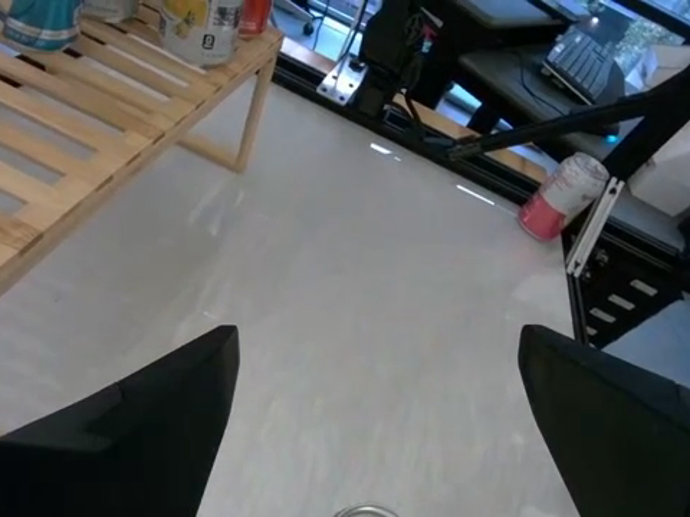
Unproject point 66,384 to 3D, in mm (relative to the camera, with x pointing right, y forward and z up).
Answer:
(-203, 330, -92)

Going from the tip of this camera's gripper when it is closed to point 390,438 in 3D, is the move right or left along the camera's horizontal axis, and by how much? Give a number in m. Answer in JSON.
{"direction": "right", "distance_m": 0.032}

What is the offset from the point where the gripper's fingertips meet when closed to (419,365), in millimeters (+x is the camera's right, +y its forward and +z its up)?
(66, 355, -86)

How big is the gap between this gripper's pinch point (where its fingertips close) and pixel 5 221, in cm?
19.2

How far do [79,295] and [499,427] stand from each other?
15.75 inches

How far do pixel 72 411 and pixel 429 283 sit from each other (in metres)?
0.50

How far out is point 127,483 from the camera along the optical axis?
61mm

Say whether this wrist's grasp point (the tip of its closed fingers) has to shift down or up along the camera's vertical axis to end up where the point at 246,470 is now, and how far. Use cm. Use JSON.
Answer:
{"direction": "down", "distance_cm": 13.7}

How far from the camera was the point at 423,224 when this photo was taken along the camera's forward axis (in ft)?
2.04

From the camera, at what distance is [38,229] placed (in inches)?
8.26

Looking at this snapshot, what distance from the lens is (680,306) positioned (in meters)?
2.59

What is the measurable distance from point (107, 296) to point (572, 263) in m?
0.61

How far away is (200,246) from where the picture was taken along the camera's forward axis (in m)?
0.46

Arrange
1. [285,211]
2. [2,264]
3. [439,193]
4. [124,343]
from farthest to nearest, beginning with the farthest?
1. [439,193]
2. [285,211]
3. [124,343]
4. [2,264]

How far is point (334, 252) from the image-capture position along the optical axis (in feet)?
1.72

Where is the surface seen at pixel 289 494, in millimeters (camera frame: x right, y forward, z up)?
(-41, 339, -175)

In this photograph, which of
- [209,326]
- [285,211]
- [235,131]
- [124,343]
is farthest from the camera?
[235,131]

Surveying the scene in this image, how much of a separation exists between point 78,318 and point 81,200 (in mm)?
174

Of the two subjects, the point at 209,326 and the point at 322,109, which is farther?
the point at 322,109

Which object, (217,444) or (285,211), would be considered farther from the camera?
(285,211)

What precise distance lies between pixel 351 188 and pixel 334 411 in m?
0.31

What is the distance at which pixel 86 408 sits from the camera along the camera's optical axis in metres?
0.07

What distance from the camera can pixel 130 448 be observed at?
2.43 inches

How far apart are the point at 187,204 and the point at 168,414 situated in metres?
0.45

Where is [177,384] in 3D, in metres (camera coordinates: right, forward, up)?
(-0.027, 0.075, -0.021)

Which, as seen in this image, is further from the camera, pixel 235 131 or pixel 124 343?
pixel 235 131

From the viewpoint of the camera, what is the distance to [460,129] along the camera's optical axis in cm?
81.4
